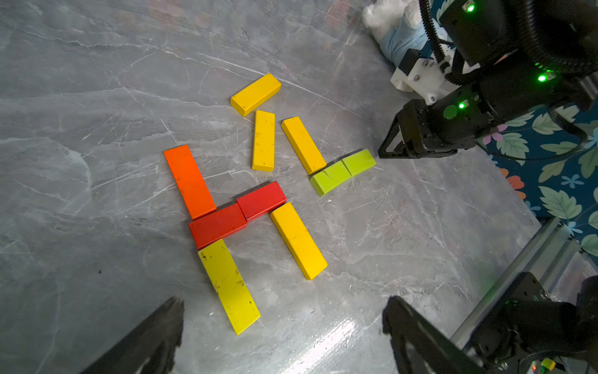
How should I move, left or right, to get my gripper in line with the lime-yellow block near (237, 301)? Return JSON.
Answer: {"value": "left"}
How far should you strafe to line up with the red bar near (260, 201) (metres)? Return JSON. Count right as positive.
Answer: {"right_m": -0.037}
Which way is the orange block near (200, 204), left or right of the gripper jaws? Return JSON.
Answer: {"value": "left"}
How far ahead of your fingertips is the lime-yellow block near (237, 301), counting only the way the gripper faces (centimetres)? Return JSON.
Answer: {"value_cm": 8.3}
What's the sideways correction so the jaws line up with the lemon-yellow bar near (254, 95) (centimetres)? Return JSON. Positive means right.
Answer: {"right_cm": -5.5}
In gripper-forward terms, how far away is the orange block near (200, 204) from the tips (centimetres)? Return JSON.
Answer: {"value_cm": 14.8}
